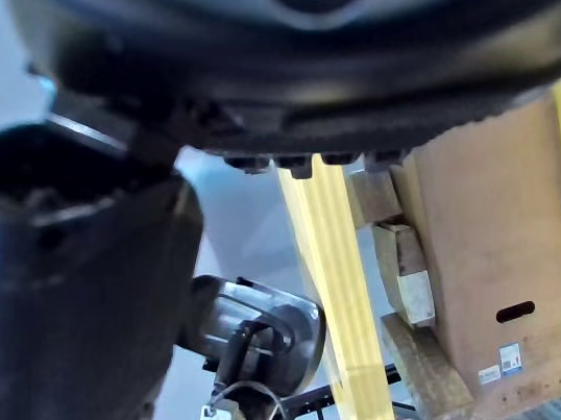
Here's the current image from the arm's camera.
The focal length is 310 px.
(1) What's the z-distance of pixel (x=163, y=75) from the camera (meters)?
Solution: 0.049 m
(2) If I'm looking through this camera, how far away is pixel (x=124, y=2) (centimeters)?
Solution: 4.1 cm
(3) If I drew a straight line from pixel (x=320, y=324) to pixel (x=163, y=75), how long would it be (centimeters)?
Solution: 38.0 cm
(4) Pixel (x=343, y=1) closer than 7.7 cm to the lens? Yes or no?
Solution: Yes
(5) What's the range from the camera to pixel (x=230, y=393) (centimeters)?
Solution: 37.4 cm
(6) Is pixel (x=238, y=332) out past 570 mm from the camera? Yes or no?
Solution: No
